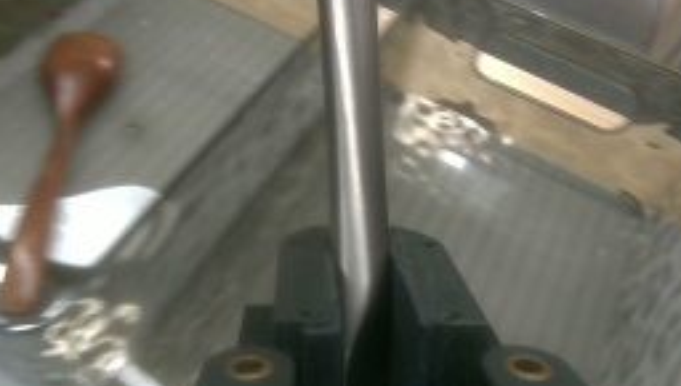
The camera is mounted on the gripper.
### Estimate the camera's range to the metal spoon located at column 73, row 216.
24.2 cm.

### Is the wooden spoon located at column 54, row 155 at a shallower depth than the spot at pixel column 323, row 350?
No.

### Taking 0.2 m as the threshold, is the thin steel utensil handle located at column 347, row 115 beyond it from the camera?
No.

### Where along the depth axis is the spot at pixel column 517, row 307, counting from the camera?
27.5 cm.

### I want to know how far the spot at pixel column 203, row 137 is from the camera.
30.4 cm.

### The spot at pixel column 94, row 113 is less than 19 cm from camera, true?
No.

